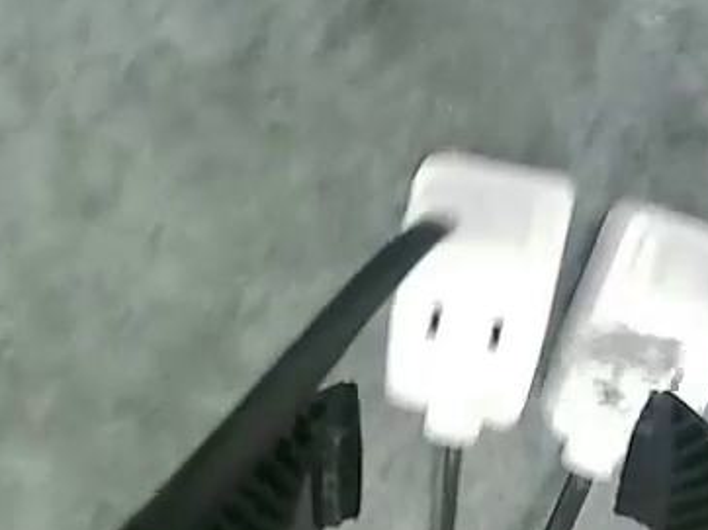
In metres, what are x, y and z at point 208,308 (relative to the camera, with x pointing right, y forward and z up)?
(-0.031, 0.194, -0.009)

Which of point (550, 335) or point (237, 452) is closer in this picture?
point (237, 452)

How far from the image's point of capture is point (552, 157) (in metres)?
0.18

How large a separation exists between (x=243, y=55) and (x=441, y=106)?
1.63 inches

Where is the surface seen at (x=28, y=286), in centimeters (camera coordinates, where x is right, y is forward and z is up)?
(-6.8, 19.4, -0.5)

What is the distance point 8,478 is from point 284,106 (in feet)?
0.34

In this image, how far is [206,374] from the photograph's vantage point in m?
0.20

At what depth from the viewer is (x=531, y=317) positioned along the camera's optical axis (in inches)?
6.41

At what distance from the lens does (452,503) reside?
200mm

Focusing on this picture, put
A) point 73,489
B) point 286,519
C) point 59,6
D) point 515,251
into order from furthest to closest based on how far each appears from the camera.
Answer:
point 73,489, point 59,6, point 515,251, point 286,519

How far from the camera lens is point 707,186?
184mm

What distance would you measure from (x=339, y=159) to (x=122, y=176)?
0.147ft

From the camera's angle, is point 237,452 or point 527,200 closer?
point 237,452

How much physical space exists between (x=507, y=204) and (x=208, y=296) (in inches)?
2.75

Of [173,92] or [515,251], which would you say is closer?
[515,251]

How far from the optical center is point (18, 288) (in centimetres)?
19.4

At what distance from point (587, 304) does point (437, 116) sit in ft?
0.17

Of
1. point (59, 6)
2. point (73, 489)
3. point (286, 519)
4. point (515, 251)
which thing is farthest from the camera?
point (73, 489)

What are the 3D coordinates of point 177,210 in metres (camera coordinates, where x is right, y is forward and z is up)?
(-0.037, 0.190, 0.011)

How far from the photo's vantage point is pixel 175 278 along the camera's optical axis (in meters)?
0.19

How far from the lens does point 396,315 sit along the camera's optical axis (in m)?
0.17

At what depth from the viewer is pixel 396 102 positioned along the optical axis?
18.3 centimetres

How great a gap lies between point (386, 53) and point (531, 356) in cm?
6.8
